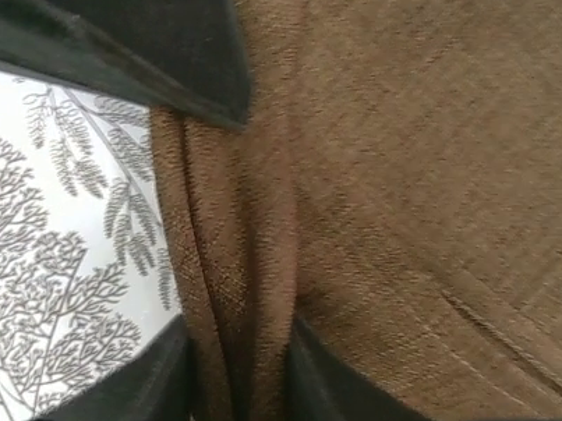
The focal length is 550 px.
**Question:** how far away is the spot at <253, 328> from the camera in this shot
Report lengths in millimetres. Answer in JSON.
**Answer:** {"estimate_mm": 138}

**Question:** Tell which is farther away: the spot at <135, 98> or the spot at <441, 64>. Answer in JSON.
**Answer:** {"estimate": "spot at <441, 64>"}

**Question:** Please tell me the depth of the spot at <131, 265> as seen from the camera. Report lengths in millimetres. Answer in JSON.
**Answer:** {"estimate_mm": 160}

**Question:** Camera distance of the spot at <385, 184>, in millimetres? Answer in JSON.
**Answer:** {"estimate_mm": 153}

